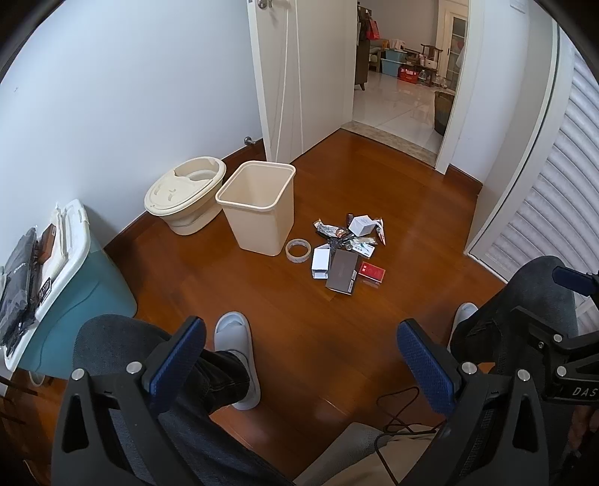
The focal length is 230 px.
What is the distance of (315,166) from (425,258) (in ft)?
2.421

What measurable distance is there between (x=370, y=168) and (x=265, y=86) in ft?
2.336

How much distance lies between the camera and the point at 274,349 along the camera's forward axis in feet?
2.088

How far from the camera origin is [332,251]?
78.0 centimetres

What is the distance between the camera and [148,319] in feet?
2.243

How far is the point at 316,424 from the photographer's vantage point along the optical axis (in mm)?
498

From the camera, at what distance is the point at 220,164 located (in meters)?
0.881

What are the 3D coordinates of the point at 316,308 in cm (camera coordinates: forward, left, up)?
(70.9, -5.5, -17.2)

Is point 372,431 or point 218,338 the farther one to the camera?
point 218,338

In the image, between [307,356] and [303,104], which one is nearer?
[307,356]

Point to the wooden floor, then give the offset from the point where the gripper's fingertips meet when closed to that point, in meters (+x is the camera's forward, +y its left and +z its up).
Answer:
(337, 336), offset (0.524, -0.117, -0.212)

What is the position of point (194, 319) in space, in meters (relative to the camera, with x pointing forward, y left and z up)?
(0.099, 0.050, -0.032)

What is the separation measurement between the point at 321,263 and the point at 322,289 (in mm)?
88

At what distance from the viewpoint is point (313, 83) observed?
3.224ft

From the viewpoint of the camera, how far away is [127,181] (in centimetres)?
75.6

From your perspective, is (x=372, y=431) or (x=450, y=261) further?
(x=450, y=261)

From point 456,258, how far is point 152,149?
1379 millimetres

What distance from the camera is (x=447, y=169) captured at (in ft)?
3.685
